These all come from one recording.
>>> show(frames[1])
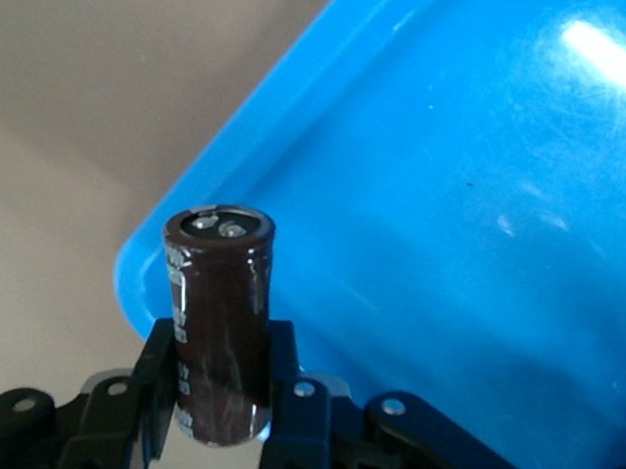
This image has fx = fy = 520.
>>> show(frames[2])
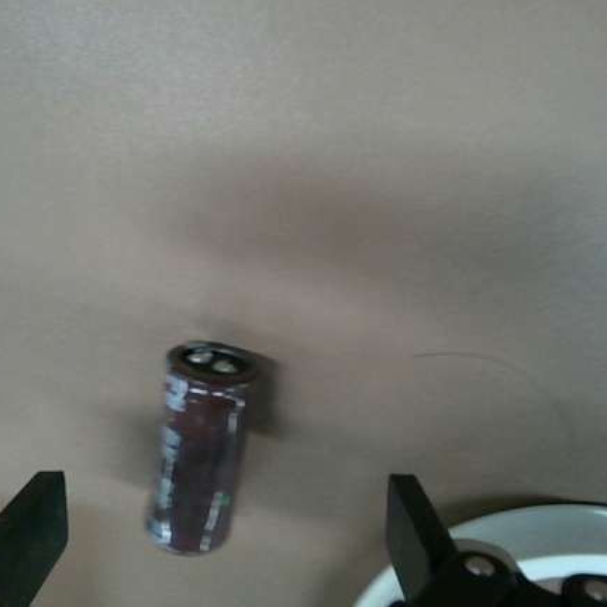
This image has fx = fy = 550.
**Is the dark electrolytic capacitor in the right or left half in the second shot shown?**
left

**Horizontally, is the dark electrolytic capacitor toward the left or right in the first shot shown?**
left

